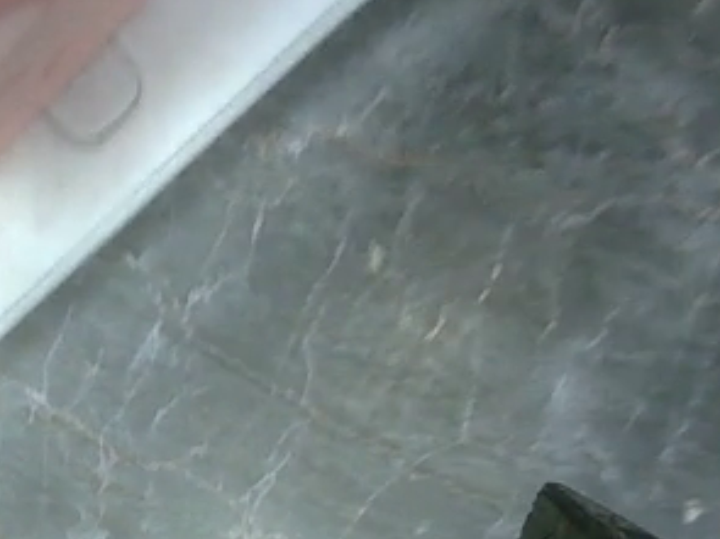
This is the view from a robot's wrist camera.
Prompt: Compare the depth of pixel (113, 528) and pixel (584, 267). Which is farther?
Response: pixel (113, 528)

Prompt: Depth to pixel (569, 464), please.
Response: 19.4 centimetres

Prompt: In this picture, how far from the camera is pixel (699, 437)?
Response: 18.8 centimetres

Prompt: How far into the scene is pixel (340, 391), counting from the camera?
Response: 19.7 centimetres

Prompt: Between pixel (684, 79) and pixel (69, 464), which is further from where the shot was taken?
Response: pixel (69, 464)

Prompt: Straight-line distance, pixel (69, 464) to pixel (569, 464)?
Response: 10.1 centimetres

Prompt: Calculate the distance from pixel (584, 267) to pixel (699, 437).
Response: 3.7 centimetres

